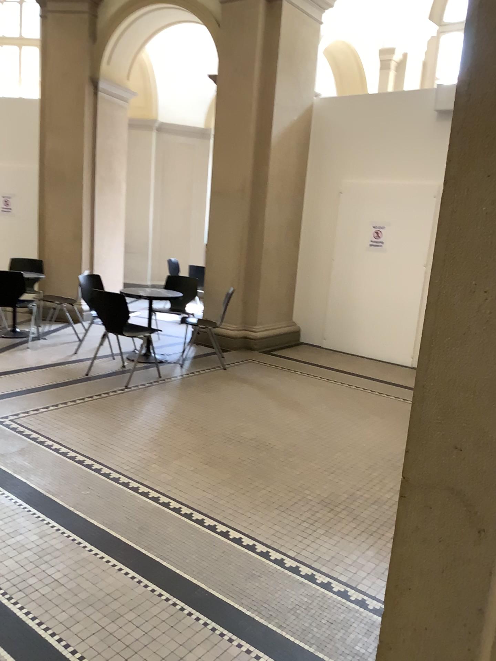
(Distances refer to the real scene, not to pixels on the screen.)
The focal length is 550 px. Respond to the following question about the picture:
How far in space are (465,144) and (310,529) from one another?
227 centimetres

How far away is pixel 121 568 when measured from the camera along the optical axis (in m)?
2.33

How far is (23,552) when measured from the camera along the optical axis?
2.38 meters

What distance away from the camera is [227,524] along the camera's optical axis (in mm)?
2729

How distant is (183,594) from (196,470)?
1.13 m

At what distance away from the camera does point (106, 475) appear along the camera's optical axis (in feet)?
10.3

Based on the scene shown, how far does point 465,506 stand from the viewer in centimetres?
94

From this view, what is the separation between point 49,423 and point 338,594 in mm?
2414

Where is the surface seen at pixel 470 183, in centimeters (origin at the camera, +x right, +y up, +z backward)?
(36, 23, -89)

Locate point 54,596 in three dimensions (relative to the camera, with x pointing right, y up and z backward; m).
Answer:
(-0.75, -1.03, -2.12)

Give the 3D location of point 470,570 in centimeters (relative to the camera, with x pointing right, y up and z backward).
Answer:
(38, -42, -94)

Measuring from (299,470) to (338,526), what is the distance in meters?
0.66

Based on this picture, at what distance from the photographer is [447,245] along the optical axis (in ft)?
3.04

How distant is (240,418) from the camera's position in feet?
14.0

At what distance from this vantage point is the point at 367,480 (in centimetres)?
335

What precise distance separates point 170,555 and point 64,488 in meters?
0.84

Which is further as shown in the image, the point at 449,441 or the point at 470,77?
the point at 449,441

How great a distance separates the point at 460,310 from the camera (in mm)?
913

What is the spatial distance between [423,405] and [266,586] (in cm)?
162
